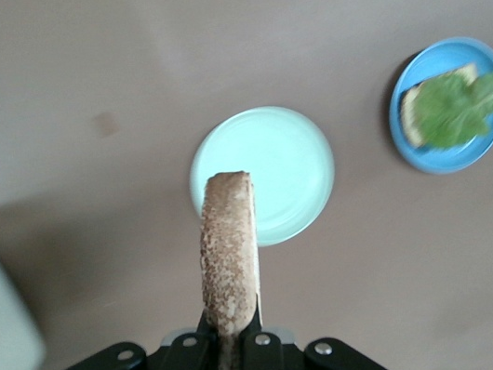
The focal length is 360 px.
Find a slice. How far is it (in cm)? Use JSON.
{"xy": [230, 268], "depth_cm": 12.4}
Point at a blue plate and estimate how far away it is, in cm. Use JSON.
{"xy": [271, 142], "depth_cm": 52.2}
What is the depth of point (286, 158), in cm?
53.1
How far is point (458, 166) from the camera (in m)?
0.564
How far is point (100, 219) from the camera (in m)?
0.506
